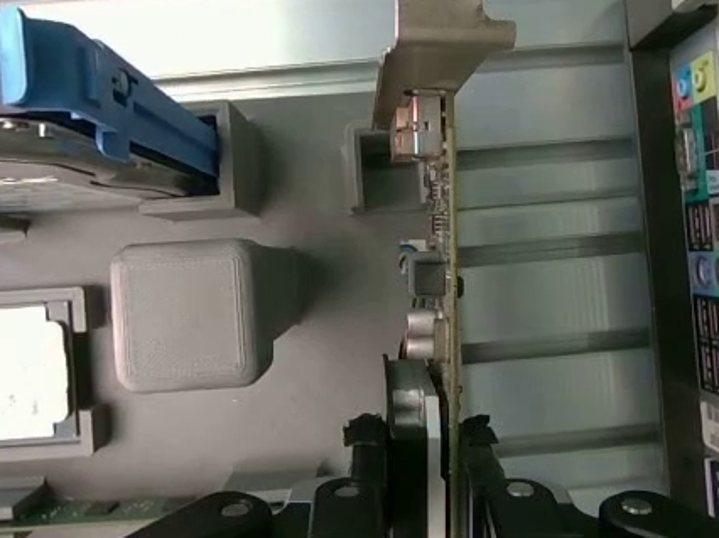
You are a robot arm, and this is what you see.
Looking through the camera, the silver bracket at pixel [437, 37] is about 12.1 centimetres away.
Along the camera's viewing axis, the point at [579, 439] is 27.0 centimetres out.
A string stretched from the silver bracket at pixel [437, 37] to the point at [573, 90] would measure 16.4 centimetres.
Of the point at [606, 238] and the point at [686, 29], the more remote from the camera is the point at [606, 238].
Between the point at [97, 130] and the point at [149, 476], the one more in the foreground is the point at [97, 130].
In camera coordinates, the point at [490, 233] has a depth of 27.1 centimetres.
